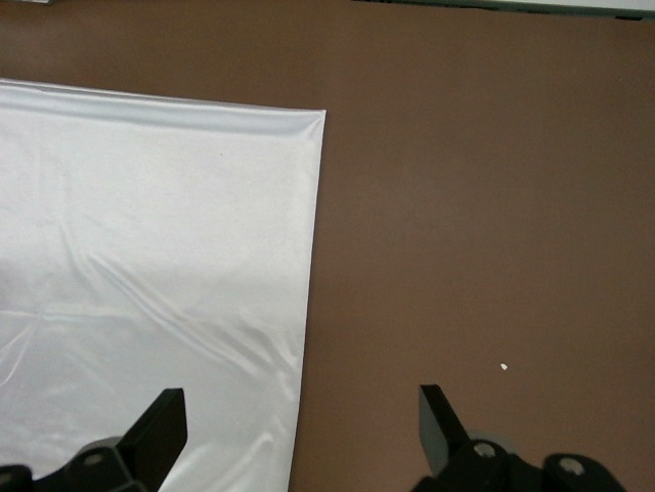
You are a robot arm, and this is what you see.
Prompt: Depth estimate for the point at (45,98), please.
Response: Looks like 47.9 centimetres.

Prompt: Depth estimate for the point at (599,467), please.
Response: Looks like 9.6 centimetres.

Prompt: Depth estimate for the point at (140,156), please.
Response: Looks like 48.0 centimetres.

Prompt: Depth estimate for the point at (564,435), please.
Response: Looks like 48.9 centimetres.

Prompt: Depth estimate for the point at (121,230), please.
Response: Looks like 48.5 centimetres.

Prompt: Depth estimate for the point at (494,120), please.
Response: Looks like 47.0 centimetres.

